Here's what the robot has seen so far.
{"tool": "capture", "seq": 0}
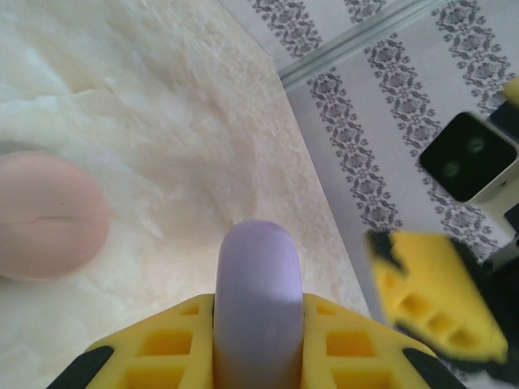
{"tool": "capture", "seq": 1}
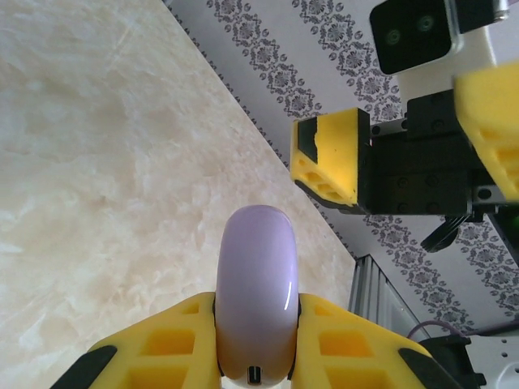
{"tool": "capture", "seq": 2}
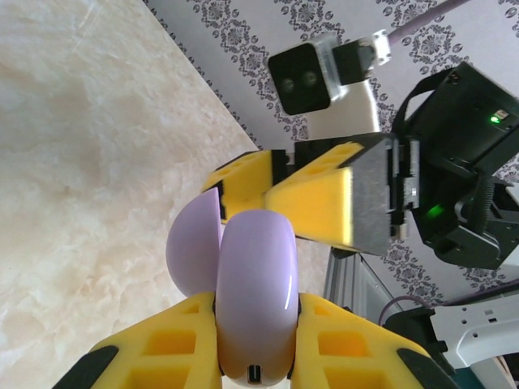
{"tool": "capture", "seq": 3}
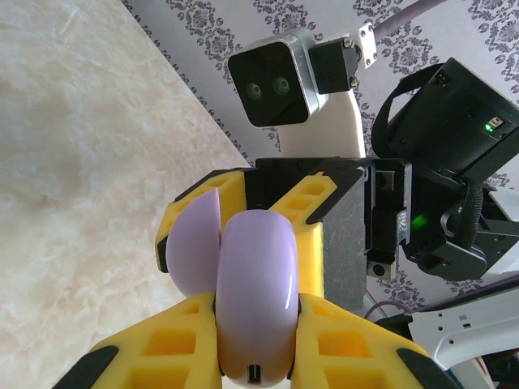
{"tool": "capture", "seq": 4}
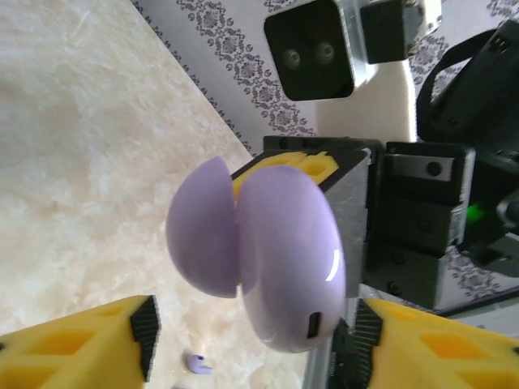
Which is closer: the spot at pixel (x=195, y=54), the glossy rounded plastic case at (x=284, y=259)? The glossy rounded plastic case at (x=284, y=259)
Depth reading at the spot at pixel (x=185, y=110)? Roughly 52.3 cm
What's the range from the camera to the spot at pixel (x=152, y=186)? Roughly 38.7 cm
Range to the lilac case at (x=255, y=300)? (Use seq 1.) Roughly 7.4 cm
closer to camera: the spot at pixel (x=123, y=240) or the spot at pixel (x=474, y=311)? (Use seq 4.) The spot at pixel (x=123, y=240)
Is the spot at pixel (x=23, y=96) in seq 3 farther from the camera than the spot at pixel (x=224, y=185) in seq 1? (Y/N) N
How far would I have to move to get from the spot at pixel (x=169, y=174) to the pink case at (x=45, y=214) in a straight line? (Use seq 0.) Roughly 10.7 cm
